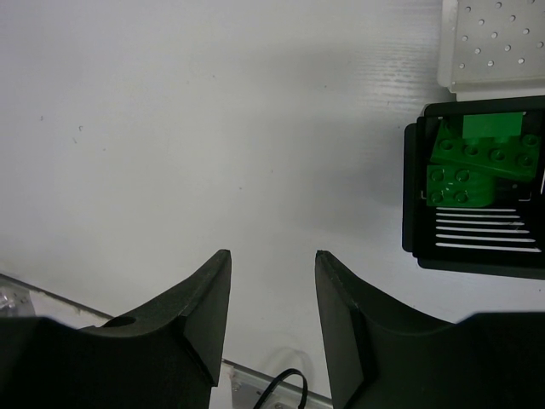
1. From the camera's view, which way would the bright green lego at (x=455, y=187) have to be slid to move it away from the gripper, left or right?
right
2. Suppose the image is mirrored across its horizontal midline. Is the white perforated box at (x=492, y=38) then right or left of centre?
right
